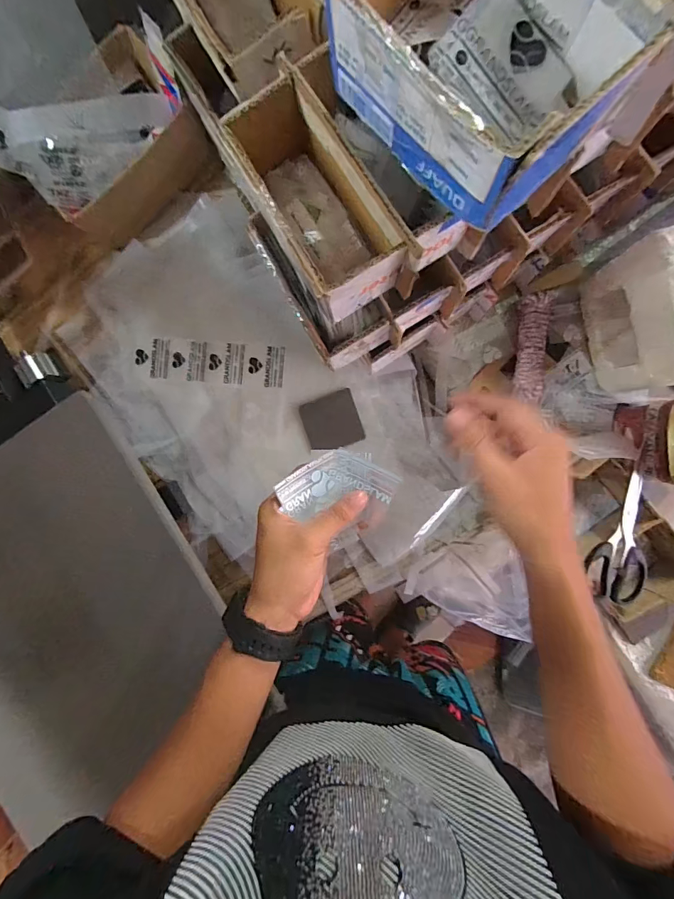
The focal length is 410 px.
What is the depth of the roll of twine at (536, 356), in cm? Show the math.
Edge pixels: (538, 293), (526, 401)
True size ≈ 13.2 cm
Size in the image = sqrt((538 - 526)^2 + (401 - 293)^2) = 109 px
Distance = focal length * true size / size in the image = 410 * 13.2 / 109 = 49.7 cm
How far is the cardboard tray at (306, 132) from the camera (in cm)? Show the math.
Edge pixels: (251, 98), (384, 294)
True size ≈ 19.0 cm
Size in the image = sqrt((384 - 251)^2 + (294 - 98)^2) = 237 px
Distance = focal length * true size / size in the image = 410 * 19.0 / 237 = 32.9 cm
